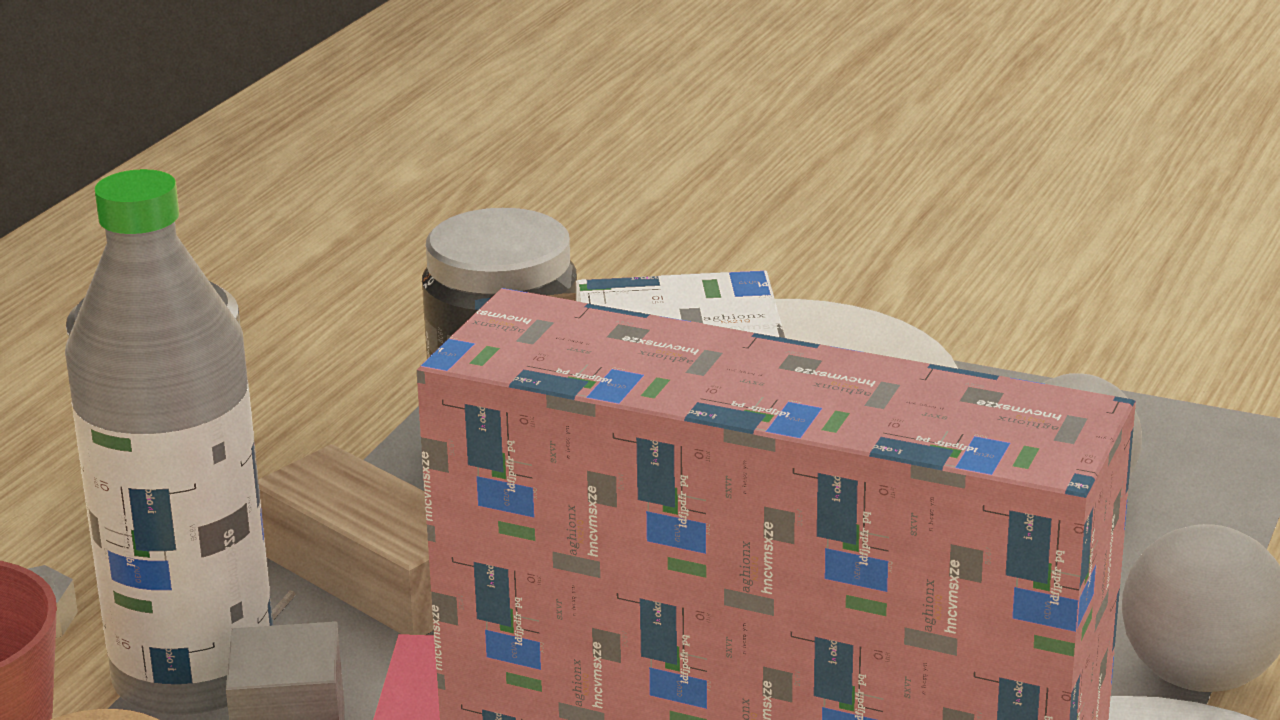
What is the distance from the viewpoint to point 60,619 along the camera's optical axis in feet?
3.486

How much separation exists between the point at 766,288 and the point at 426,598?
0.253 meters

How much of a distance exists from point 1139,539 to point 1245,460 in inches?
3.59

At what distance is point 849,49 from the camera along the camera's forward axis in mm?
1655

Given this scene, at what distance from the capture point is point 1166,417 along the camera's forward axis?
121.4cm

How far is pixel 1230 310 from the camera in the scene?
131.4 centimetres

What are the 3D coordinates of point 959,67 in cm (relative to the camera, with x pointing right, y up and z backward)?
(20.6, 18.8, -162.3)

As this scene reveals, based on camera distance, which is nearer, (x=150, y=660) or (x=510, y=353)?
(x=510, y=353)

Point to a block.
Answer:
(352, 535)

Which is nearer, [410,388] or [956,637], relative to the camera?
[956,637]

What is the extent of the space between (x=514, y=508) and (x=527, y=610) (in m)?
0.033

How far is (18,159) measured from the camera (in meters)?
1.419

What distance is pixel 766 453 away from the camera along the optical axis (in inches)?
25.68

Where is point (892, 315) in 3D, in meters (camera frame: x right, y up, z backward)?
(0.132, 0.023, -1.315)

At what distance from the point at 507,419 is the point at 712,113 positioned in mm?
901

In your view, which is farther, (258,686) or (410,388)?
(410,388)

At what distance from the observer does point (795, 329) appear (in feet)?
4.174

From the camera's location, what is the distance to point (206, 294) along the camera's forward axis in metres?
0.958
